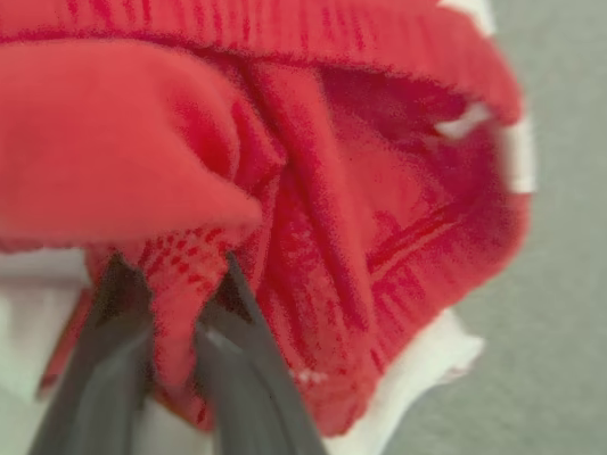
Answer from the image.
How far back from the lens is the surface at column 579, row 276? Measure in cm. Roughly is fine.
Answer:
~21 centimeters
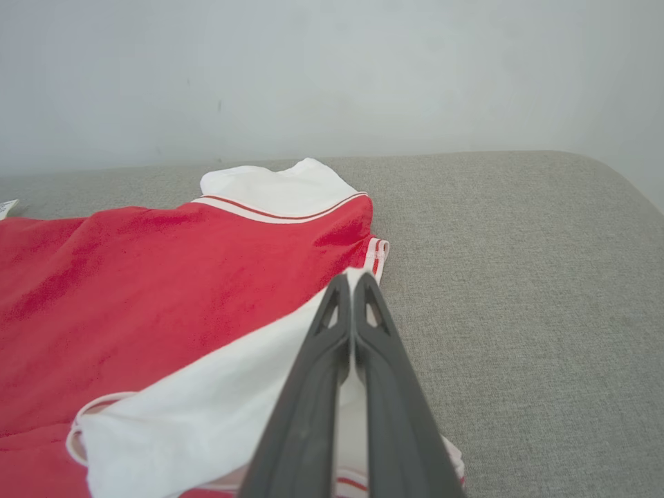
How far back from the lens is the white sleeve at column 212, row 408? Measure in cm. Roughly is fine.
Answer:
~13 centimeters
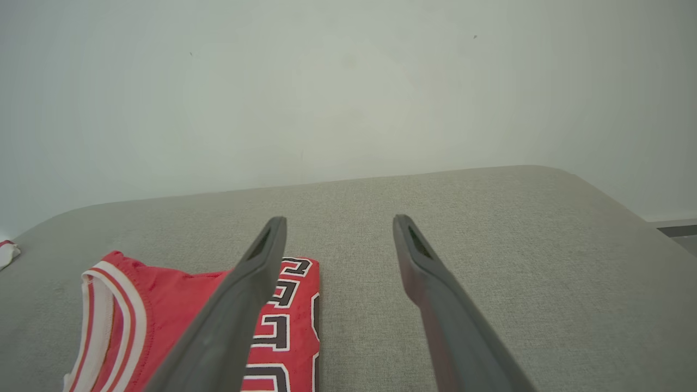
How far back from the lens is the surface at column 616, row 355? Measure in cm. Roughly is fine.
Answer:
~19 centimeters
